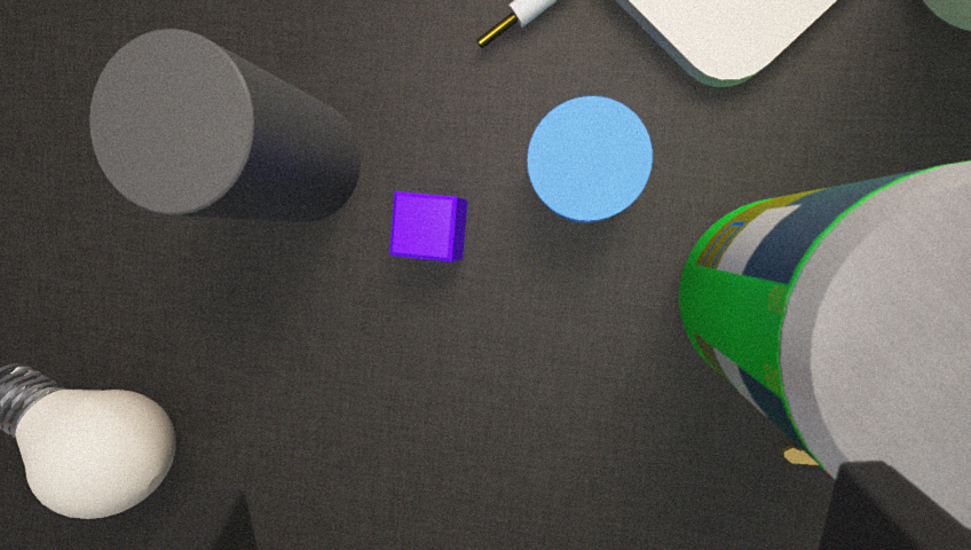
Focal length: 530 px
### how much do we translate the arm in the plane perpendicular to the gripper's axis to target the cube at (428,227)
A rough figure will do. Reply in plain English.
The move is 3 cm to the left and 2 cm up.

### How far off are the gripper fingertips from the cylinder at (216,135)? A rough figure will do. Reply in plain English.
About 13 cm from the cylinder at (216,135).

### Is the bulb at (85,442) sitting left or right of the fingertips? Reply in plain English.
I'm going with left.

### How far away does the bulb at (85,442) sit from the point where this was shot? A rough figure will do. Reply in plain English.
That's 21 cm.

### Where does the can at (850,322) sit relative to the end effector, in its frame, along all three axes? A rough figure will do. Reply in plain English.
That's 6 cm to the right, 3 cm up and 2 cm forward.

